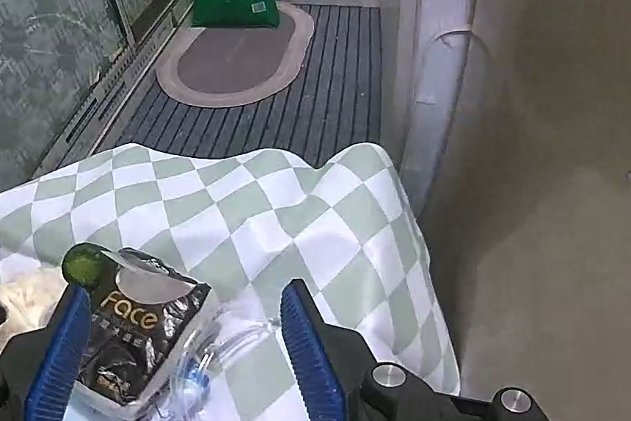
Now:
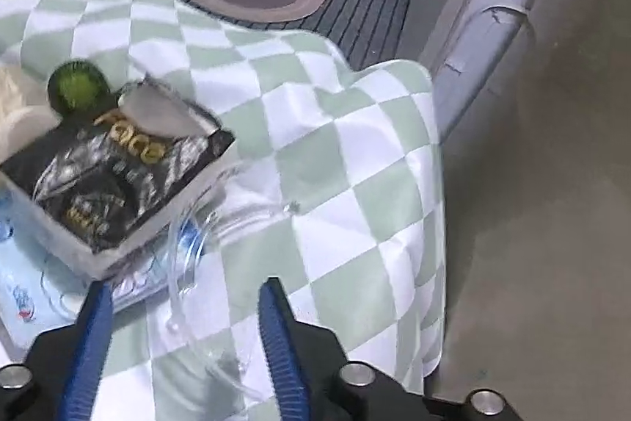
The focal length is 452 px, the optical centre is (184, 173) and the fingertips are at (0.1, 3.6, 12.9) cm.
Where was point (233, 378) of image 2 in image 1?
out of view
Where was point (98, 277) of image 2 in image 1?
[132, 419]
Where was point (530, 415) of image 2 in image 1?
[552, 417]
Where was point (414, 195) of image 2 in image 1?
[376, 281]
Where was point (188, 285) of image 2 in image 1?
[200, 409]
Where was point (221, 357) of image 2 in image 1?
out of view
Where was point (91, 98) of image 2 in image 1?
[95, 272]
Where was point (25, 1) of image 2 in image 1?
[25, 191]
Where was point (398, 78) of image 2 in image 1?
[352, 168]
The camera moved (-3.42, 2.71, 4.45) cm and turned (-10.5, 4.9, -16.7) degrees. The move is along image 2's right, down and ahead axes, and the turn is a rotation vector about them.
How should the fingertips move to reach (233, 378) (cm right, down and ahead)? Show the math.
Match in image 1: out of view, so can't triangulate
Estimated depth ≈ 13.7 cm
Right of the camera ≈ 1.6 cm
Down from the camera ≈ 6.7 cm
From the fingertips = (right, down, depth) − fingertips = (1.6, 6.7, 13.7) − (0.1, 3.6, 12.9) = (1.5, 3.1, 0.8) cm
Between the fingers? no
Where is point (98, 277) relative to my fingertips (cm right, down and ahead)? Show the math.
Match in image 1: (132, 419)
Lens distortion: too large to triangulate
Estimated depth ≈ 13.4 cm
Right of the camera = (x − centre x) × depth ÷ focal length = (98 − 184) × 13.4 ÷ 452 = -2.5 cm
Down from the camera = (y − centre y) × depth ÷ focal length = (277 − 173) × 13.4 ÷ 452 = 3.1 cm
From the fingertips = (right, down, depth) − fingertips = (-2.5, 3.1, 13.4) − (0.1, 3.6, 12.9) = (-2.6, -0.5, 0.5) cm
Between the fingers? maybe
